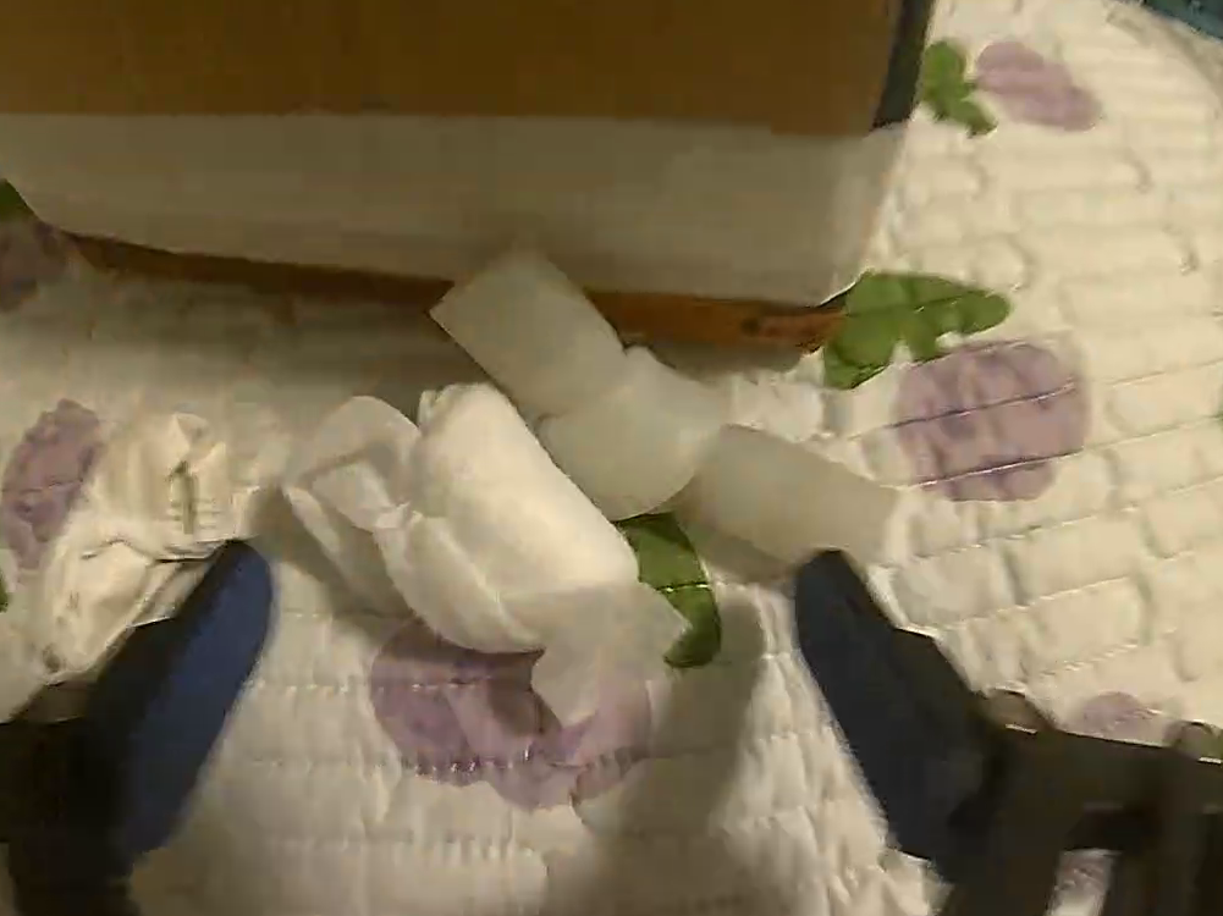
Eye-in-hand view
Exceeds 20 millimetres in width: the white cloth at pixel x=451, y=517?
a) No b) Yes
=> b)
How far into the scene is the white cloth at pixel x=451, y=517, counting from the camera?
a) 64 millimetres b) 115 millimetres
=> b)
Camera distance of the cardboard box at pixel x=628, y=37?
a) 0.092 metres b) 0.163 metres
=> a)
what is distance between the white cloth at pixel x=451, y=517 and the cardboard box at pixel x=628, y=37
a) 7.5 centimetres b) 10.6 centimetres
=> a)
